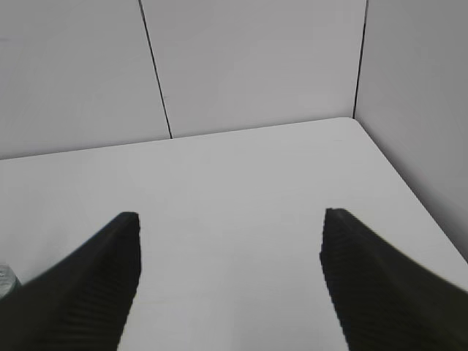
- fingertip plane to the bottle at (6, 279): 19.7 centimetres
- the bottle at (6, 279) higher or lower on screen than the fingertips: lower
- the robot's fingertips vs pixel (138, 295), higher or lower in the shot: higher
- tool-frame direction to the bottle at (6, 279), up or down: down
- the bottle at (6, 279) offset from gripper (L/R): left: 23.1 centimetres
